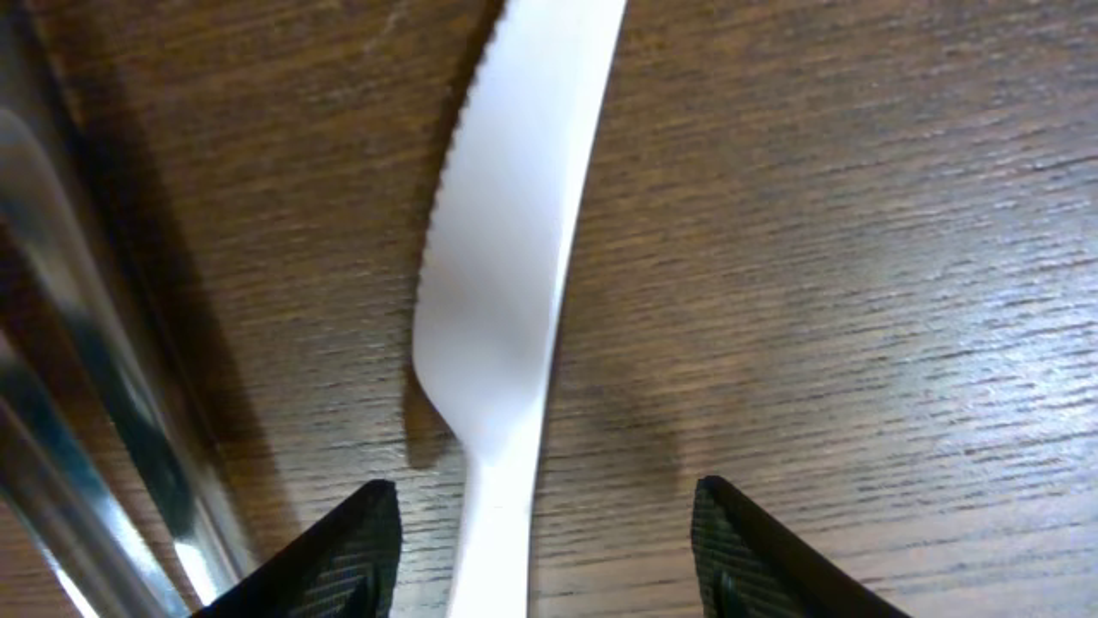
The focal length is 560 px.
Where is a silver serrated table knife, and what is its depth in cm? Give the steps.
Position in the image: (498, 249)
Opposite edges: (418, 289), (559, 312)
Apparent size = √((559 − 418)² + (312 − 289)²) = 143 px
Real size ≈ 2.3 cm
Depth = focal length × real size / apparent size = 560 × 2.3 / 143 = 9.0 cm
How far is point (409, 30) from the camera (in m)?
0.075
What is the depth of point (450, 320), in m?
0.092
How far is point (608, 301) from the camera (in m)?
0.089
